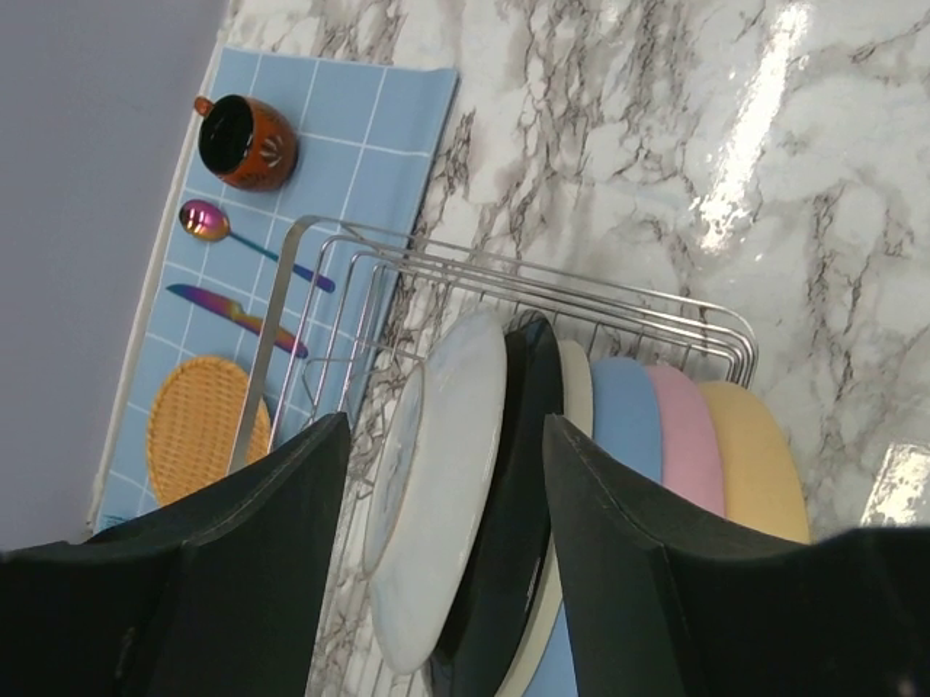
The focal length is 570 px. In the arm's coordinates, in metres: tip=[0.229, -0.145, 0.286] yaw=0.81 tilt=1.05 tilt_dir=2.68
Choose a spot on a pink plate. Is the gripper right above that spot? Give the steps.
Pink plate: pixel (692, 471)
Spot straight below the gripper: (644, 419)
Offset right in the image ~ 0.049 m
Offset up in the image ~ -0.020 m
Image right, in the arm's axes = (cos(yaw), sin(yaw)) = (cos(0.81), sin(0.81)) = (0.689, 0.724)
Image up, in the arm's axes = (-sin(yaw), cos(yaw)) = (-0.724, 0.689)
Move = offset right * image right + offset up * image up = 0.049 * (0.689, 0.724) + (-0.020) * (-0.724, 0.689) = (0.048, 0.022) m
New position = tip + move = (0.229, -0.145) + (0.048, 0.022) = (0.277, -0.123) m
Distance to move = sqrt(0.048**2 + 0.022**2) = 0.053 m
Lined up (within 0.02 m)? 0.053 >= 0.02, so no
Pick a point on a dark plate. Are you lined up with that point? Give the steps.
Dark plate: pixel (470, 661)
Spot straight below the gripper: (644, 419)
Offset right in the image ~ -0.044 m
Offset up in the image ~ -0.104 m
Image right, in the arm's axes = (cos(yaw), sin(yaw)) = (cos(0.81), sin(0.81)) = (0.689, 0.724)
Image up, in the arm's axes = (-sin(yaw), cos(yaw)) = (-0.724, 0.689)
Move = offset right * image right + offset up * image up = -0.044 * (0.689, 0.724) + (-0.104) * (-0.724, 0.689) = (0.045, -0.104) m
New position = tip + move = (0.229, -0.145) + (0.045, -0.104) = (0.274, -0.249) m
Distance to move = sqrt(0.045**2 + (-0.104)**2) = 0.113 m
Lined up (within 0.02 m)? 0.113 >= 0.02, so no
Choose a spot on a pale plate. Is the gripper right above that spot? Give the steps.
Pale plate: pixel (427, 504)
Spot straight below the gripper: (644, 419)
Offset right in the image ~ -0.066 m
Offset up in the image ~ -0.038 m
Image right, in the arm's axes = (cos(yaw), sin(yaw)) = (cos(0.81), sin(0.81)) = (0.689, 0.724)
Image up, in the arm's axes = (-sin(yaw), cos(yaw)) = (-0.724, 0.689)
Move = offset right * image right + offset up * image up = -0.066 * (0.689, 0.724) + (-0.038) * (-0.724, 0.689) = (-0.018, -0.074) m
New position = tip + move = (0.229, -0.145) + (-0.018, -0.074) = (0.211, -0.219) m
Distance to move = sqrt((-0.018)**2 + (-0.074)**2) = 0.076 m
Lined up (within 0.02 m)? 0.076 >= 0.02, so no
